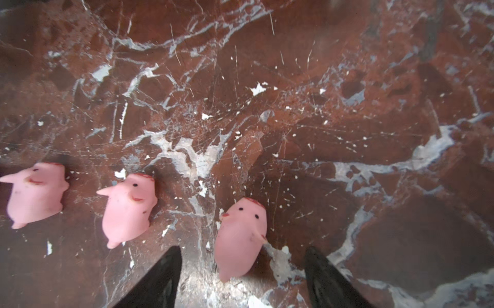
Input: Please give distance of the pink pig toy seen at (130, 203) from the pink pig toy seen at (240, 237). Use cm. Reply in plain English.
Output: I get 8.0 centimetres.
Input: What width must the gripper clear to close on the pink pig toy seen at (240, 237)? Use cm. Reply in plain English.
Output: Probably around 3.3 centimetres.
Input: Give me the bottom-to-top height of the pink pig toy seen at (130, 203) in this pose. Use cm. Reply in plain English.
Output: I'd say 2.7 centimetres.
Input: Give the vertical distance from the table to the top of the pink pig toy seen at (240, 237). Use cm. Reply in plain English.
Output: It reaches 2.6 centimetres.
